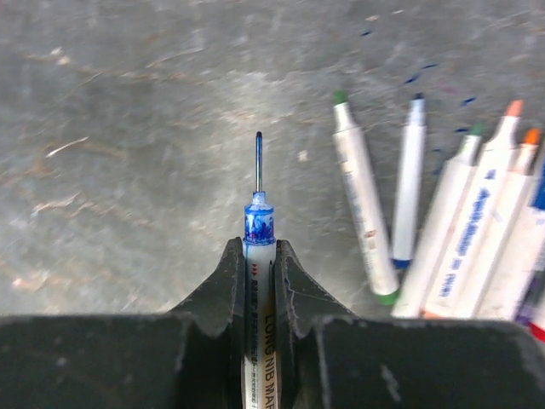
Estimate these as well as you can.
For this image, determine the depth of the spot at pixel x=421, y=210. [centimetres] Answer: 18.9
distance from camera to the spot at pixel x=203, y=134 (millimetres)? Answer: 211
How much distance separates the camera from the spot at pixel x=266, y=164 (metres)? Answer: 0.205
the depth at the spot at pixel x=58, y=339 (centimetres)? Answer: 3.3
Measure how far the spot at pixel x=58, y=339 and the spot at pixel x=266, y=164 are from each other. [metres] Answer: 0.176
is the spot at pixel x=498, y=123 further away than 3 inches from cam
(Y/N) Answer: Y
